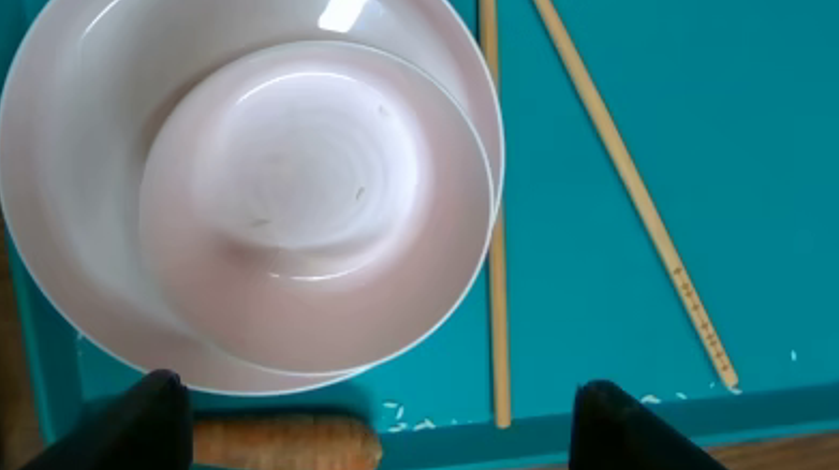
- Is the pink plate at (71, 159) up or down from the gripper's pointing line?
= down
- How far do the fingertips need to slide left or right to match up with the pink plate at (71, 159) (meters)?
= 0.114 to the left
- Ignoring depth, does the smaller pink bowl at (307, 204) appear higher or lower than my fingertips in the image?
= higher
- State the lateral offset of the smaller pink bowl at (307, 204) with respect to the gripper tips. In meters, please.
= 0.030 to the left
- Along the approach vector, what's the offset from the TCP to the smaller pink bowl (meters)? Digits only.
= 0.174
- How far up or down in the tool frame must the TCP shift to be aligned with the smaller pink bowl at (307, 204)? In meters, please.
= 0.067 down
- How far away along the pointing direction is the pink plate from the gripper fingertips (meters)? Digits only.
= 0.159
